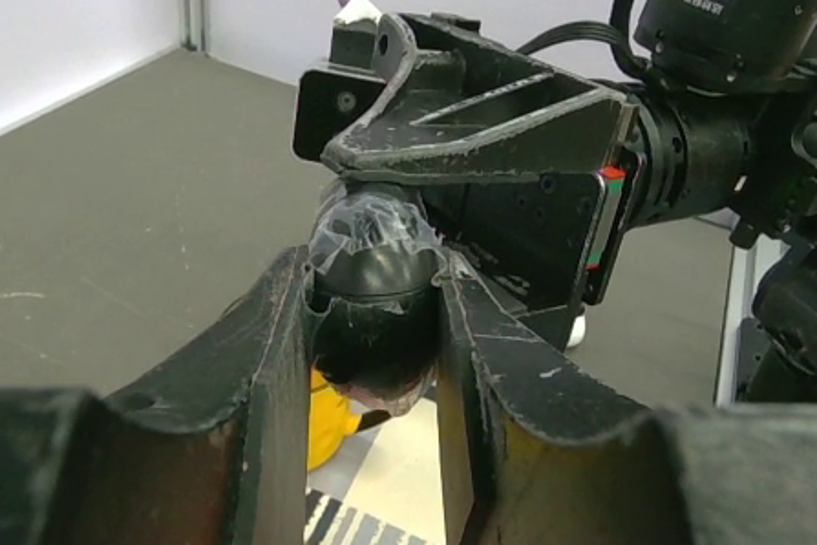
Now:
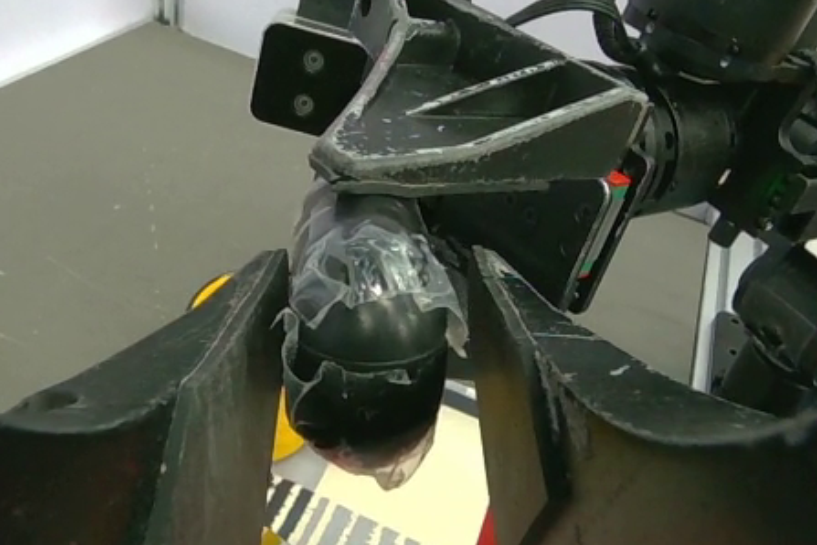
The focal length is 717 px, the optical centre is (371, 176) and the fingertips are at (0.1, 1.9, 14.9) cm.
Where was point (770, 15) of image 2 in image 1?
[771, 31]
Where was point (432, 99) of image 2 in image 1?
[433, 112]
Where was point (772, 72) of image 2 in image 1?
[778, 83]
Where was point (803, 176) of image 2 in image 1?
[816, 179]
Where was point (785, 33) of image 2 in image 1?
[787, 47]
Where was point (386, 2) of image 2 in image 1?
[398, 39]
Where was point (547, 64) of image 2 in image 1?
[537, 77]
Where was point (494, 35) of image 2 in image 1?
[493, 59]
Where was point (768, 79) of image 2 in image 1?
[775, 90]
